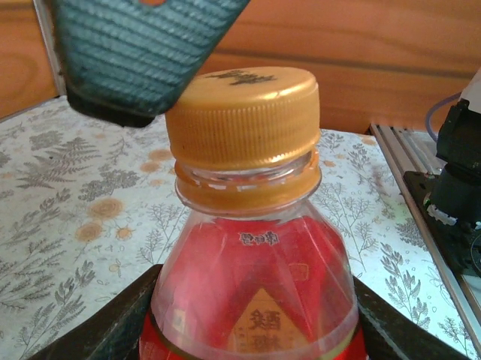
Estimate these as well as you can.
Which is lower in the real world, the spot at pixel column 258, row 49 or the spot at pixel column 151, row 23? the spot at pixel column 258, row 49
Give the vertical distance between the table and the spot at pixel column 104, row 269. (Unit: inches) ~0.0 inches
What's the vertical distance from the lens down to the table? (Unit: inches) ~9.4 inches
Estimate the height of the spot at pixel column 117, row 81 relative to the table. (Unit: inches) ~8.9 inches
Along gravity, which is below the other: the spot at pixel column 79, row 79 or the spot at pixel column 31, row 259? the spot at pixel column 31, row 259
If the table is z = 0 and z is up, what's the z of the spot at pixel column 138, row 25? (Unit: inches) ~9.2 inches
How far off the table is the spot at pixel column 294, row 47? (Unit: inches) ~5.6 inches
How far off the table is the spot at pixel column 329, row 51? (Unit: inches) ~5.6 inches
